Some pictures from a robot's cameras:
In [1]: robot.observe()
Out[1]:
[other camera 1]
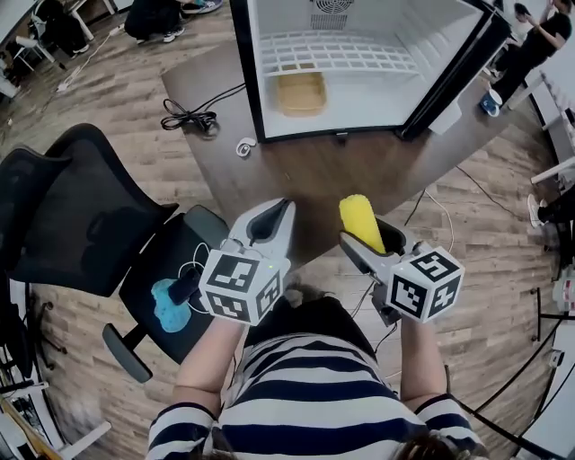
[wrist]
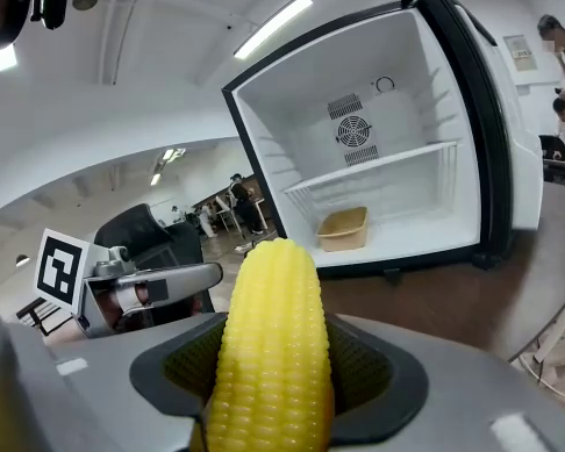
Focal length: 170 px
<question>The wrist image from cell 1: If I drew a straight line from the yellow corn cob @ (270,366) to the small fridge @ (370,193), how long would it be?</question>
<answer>51.2 centimetres.</answer>
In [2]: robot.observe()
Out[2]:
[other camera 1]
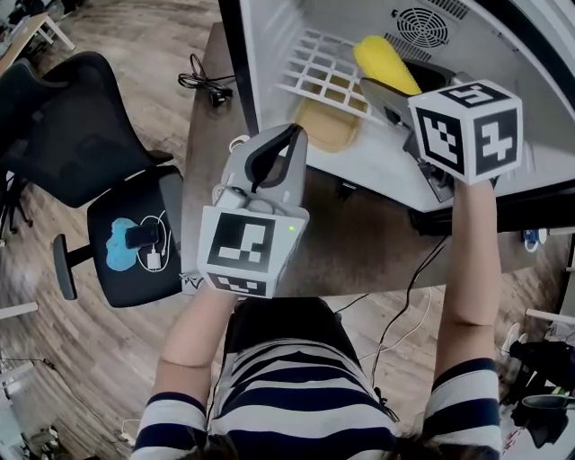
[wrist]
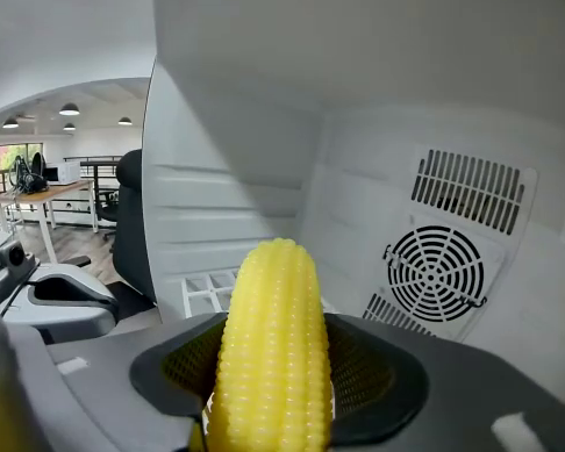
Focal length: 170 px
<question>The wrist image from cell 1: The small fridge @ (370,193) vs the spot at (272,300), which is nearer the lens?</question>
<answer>The spot at (272,300).</answer>
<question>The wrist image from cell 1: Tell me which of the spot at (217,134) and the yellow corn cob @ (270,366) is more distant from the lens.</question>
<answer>The spot at (217,134).</answer>
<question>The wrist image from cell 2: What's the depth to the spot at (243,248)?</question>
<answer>22.8 centimetres.</answer>
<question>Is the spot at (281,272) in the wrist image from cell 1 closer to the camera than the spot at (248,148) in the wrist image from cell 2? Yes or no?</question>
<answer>Yes.</answer>
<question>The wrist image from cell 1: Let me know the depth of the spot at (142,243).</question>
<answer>55.1 centimetres.</answer>
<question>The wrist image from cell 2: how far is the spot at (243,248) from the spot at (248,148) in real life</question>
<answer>12.5 centimetres.</answer>
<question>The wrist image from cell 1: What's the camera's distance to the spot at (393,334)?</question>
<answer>6.5 centimetres.</answer>
